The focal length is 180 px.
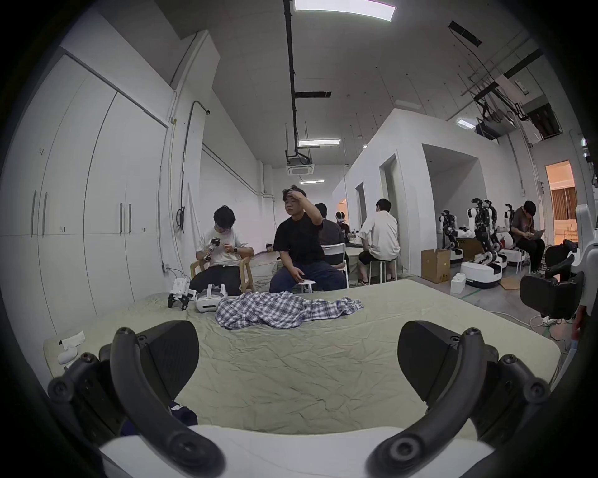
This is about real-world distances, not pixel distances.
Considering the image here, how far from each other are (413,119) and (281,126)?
5229mm

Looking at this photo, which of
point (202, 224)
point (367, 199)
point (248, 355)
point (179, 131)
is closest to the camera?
point (248, 355)

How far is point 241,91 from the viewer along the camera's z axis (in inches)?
153.26

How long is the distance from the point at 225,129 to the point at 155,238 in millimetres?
5078

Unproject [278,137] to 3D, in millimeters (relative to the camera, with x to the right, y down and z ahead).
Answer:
(-908, -4535, 6942)

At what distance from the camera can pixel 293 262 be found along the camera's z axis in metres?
1.586

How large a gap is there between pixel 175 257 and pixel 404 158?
387.2cm

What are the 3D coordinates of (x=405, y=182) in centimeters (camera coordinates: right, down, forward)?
(192.4, -104.4, 273.3)

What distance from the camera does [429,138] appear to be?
237.1 cm

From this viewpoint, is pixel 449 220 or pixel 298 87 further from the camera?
pixel 298 87

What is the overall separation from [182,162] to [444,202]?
238.79 inches

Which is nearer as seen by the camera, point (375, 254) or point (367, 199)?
point (375, 254)

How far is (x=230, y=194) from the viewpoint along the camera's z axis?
18.002ft

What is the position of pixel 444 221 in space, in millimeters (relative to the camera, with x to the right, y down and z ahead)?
(3252, -410, 3078)

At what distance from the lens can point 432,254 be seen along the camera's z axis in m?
2.160

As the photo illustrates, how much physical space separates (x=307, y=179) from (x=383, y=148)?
5.941 metres

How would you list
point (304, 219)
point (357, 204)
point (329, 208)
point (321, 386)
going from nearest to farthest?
1. point (321, 386)
2. point (304, 219)
3. point (357, 204)
4. point (329, 208)

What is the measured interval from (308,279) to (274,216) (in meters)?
8.435

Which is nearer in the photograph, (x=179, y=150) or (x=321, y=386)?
(x=321, y=386)

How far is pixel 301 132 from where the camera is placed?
6.713 m

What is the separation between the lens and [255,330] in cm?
67.4

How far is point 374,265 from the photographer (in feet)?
7.752

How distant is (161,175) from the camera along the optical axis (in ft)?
5.193
